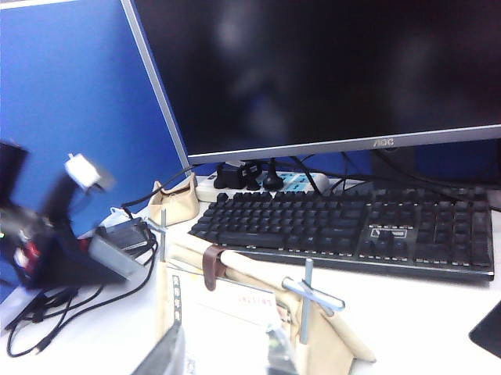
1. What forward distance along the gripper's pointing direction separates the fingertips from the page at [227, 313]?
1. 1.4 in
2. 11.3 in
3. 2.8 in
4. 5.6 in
4
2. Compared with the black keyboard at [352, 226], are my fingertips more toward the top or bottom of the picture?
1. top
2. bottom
2
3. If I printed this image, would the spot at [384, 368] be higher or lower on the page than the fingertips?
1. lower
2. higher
1
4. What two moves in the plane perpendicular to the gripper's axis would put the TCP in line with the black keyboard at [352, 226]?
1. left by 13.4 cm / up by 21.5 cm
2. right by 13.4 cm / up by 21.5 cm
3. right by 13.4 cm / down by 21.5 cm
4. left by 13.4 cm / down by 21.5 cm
3
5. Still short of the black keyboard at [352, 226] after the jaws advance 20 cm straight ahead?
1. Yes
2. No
1
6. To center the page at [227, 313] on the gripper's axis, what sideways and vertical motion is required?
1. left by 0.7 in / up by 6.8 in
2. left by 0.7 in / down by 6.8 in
2
